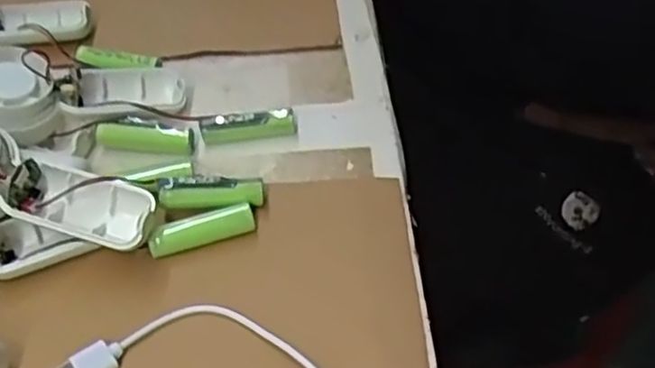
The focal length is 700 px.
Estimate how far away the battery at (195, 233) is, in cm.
33.0
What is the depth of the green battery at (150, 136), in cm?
37.5
